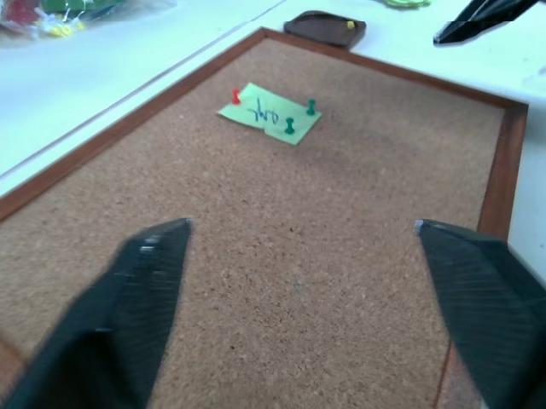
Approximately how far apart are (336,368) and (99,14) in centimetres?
45.7

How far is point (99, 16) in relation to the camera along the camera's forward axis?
15.81 inches

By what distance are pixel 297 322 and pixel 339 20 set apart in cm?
40.0

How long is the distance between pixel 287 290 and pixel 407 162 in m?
0.139

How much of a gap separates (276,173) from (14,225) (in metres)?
0.170

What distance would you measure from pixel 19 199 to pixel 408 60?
1.316 feet

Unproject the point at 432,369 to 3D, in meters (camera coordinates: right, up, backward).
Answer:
(0.077, -0.078, -0.159)

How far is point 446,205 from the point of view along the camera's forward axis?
0.226 metres

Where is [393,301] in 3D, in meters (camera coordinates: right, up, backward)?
(0.065, -0.051, -0.181)

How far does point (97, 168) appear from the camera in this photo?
240 millimetres

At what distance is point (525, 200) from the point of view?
248 mm

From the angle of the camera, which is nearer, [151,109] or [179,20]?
[151,109]

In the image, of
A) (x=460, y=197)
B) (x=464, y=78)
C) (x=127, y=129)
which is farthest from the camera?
(x=464, y=78)

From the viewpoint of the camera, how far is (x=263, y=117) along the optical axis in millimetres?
282

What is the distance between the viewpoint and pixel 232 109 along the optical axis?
289 millimetres

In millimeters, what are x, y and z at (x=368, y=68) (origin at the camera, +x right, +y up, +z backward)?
(99, 142, -346)

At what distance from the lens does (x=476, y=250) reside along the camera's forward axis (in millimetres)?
75

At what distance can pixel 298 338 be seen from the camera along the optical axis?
6.58 inches

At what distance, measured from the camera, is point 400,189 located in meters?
0.233

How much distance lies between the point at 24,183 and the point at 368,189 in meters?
0.235

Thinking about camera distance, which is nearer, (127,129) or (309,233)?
(309,233)

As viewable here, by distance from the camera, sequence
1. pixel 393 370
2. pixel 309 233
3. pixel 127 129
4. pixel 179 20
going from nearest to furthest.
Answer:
pixel 393 370, pixel 309 233, pixel 127 129, pixel 179 20

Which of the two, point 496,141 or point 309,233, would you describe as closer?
point 309,233
